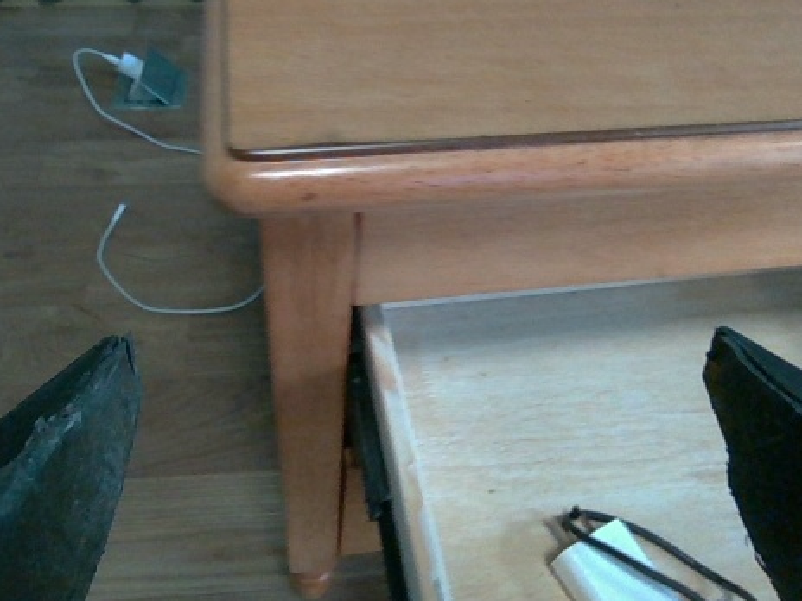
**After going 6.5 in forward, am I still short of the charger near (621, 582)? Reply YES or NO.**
NO

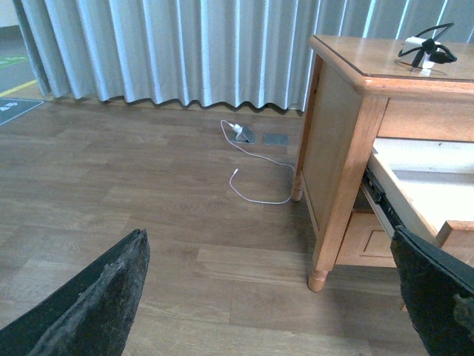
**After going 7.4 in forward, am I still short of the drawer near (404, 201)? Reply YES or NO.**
YES

